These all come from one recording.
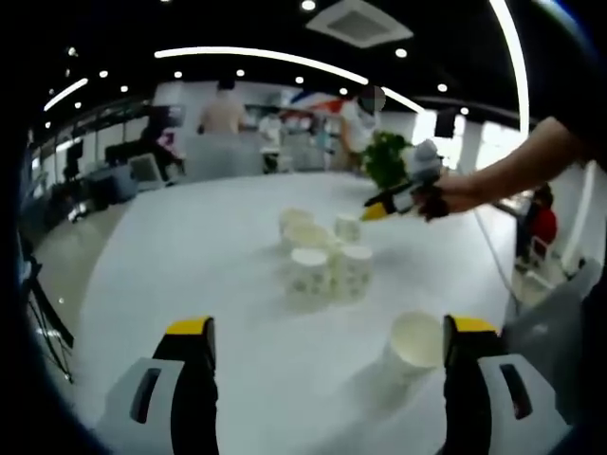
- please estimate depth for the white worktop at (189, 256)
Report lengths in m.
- The white worktop at (189, 256) sits about 0.353 meters away.
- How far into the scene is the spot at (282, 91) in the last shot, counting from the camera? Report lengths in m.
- It's 4.180 meters away.
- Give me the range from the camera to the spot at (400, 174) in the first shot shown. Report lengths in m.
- 0.733 meters.
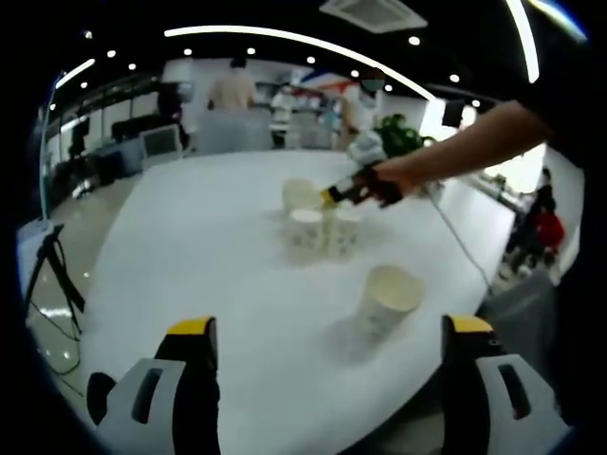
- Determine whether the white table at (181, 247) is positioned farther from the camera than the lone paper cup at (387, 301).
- Yes
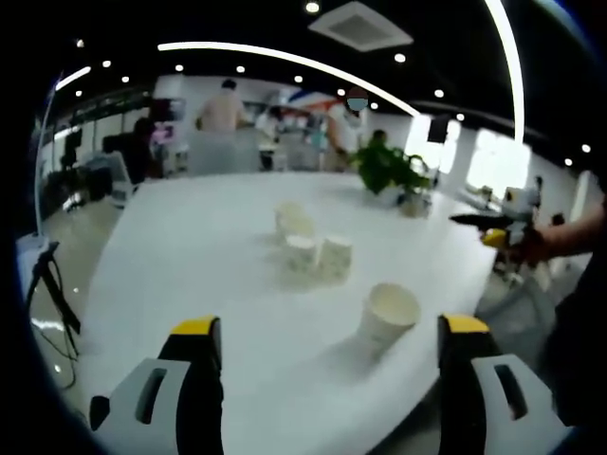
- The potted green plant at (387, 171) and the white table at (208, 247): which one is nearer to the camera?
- I'd say the white table.
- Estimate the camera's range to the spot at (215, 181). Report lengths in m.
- The depth is 0.881 meters.
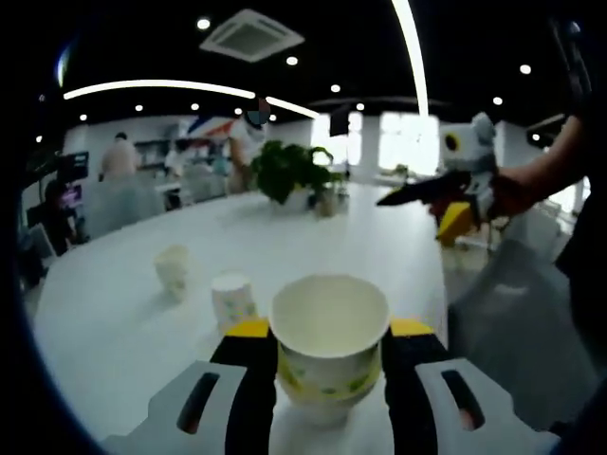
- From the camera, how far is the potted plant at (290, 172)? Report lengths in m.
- Estimated at 0.699 meters.
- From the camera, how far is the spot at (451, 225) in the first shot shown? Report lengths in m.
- The depth is 0.715 meters.
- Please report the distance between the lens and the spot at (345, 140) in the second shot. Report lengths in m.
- It's roughly 1.536 meters from the lens.
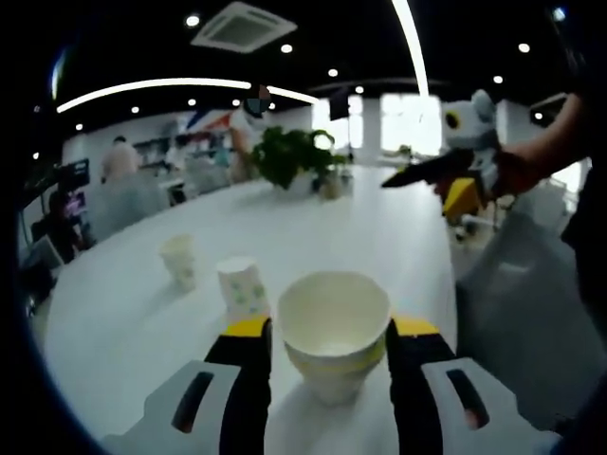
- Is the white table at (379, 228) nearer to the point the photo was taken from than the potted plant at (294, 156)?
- Yes
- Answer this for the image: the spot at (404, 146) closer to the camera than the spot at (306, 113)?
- Yes
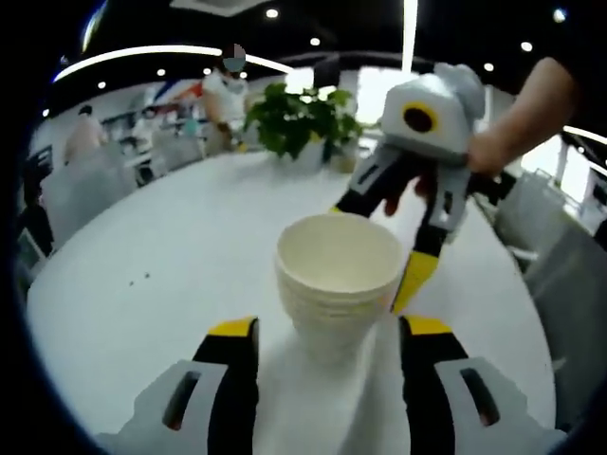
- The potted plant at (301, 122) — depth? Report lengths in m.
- That's 0.497 meters.
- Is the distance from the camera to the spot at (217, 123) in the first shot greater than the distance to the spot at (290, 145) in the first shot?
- No
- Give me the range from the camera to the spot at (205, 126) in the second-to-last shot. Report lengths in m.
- That's 4.143 meters.
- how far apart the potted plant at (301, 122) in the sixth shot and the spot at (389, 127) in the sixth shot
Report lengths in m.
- I get 0.440 meters.
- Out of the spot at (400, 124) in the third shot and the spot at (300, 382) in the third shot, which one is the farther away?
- That would be the spot at (400, 124) in the third shot.
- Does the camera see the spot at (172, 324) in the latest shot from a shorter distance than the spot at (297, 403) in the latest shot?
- No
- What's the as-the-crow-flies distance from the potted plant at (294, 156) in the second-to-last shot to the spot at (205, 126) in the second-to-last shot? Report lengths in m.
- I get 5.289 meters.
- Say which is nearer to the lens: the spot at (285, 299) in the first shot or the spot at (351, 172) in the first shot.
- The spot at (285, 299) in the first shot is in front.
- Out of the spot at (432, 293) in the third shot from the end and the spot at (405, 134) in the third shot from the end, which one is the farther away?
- The spot at (405, 134) in the third shot from the end is further.
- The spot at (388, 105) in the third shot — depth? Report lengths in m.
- The camera is 5.418 meters from the spot at (388, 105) in the third shot.
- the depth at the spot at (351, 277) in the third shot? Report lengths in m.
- Roughly 0.402 meters from the viewpoint.
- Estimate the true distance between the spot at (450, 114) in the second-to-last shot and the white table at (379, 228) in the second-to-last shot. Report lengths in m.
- My estimate is 0.351 meters.
